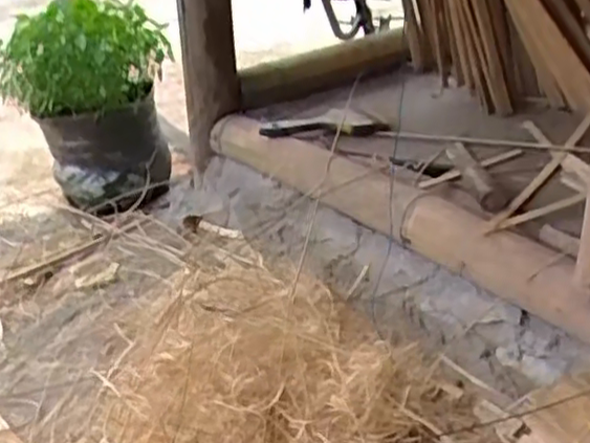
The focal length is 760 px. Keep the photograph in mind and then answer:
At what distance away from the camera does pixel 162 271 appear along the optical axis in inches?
48.26

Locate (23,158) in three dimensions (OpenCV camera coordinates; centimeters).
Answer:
(-63.0, -14.6, 182.8)

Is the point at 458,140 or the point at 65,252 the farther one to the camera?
the point at 65,252

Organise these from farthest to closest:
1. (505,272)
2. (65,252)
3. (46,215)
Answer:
(46,215) > (65,252) > (505,272)

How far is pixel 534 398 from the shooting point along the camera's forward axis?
0.758 m

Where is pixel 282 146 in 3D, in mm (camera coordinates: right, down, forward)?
(-19, -120, 1220)

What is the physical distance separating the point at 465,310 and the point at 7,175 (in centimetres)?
125.1

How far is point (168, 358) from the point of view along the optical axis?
84.0 centimetres

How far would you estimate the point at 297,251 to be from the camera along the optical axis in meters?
1.224

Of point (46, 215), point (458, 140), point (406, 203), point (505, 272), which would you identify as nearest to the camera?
point (505, 272)

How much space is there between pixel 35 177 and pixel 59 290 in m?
0.597

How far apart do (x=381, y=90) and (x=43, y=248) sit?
65.2 centimetres

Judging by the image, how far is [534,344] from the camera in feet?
2.899

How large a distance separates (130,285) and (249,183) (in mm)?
253

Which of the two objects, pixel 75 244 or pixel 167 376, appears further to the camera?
pixel 75 244

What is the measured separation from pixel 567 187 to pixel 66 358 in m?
0.727

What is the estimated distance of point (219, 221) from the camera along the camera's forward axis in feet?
4.427

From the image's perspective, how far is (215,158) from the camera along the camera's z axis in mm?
1332

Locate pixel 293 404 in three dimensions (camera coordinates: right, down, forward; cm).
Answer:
(-0.1, 20.5, 84.9)

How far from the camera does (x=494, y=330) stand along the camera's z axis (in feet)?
3.024

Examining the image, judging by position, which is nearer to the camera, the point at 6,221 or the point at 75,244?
the point at 75,244

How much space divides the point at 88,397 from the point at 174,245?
0.364 meters

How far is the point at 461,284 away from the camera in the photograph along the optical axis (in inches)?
38.13
